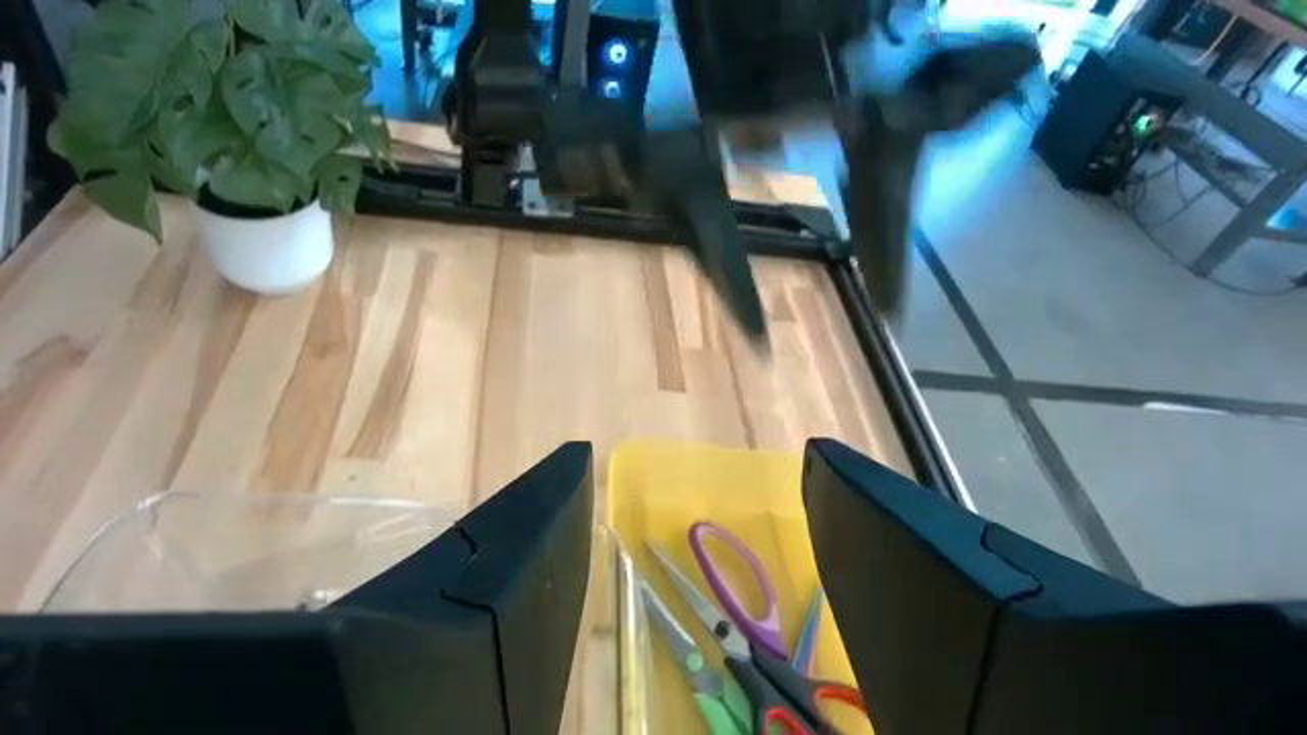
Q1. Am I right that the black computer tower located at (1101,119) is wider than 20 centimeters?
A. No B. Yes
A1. B

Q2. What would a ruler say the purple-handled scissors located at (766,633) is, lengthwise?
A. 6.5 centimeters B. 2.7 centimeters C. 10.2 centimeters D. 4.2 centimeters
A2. C

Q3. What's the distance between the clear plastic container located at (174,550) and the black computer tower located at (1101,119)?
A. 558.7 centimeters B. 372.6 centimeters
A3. B

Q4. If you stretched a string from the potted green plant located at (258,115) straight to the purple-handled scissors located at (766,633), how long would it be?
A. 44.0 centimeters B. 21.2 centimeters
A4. A

